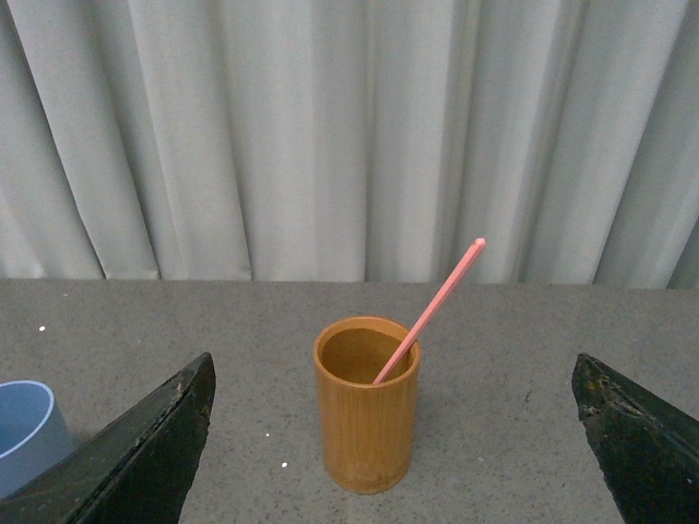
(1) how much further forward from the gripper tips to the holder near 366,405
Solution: Around 144 millimeters
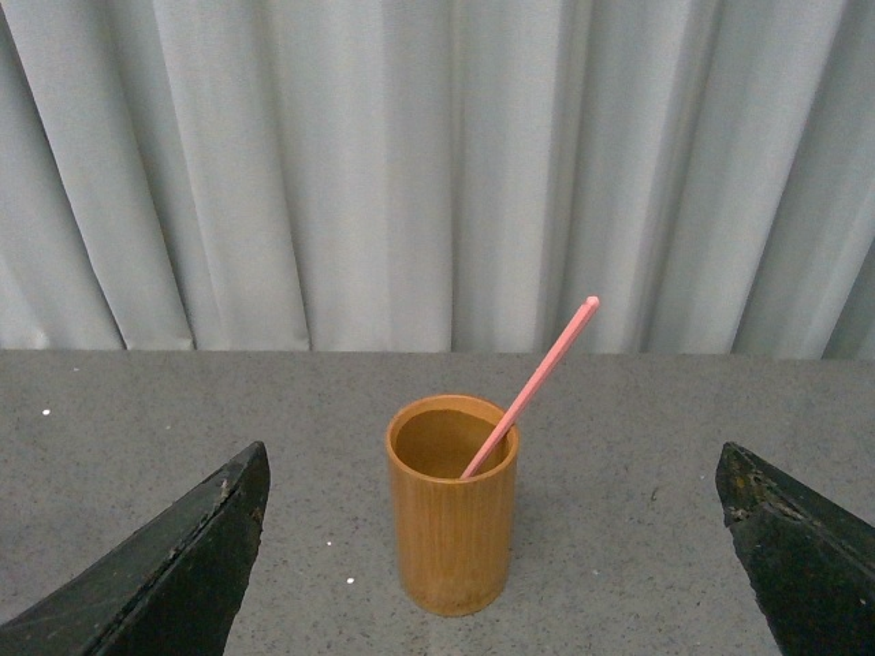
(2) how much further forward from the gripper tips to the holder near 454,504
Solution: Around 145 millimeters
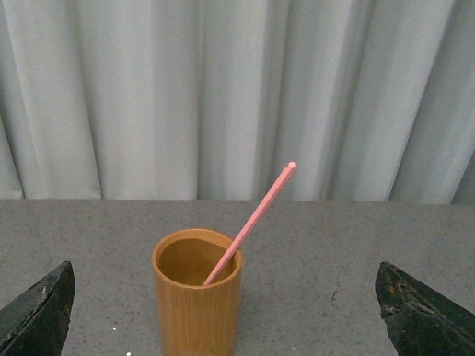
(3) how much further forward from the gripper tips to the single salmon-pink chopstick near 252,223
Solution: Around 185 millimeters
